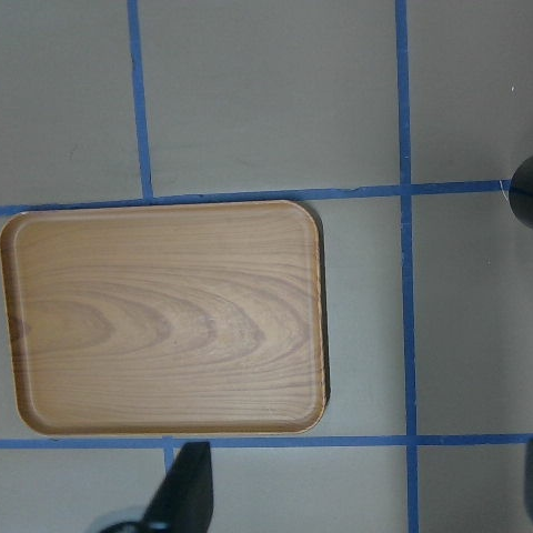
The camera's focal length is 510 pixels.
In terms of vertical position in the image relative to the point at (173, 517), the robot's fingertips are further up.
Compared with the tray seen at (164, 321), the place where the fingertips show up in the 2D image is lower.
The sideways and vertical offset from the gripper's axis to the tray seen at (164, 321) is 6.6 inches left and 1.2 inches down.
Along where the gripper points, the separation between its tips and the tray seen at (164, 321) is 13.4 inches.
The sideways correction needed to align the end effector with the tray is 6.6 inches left.
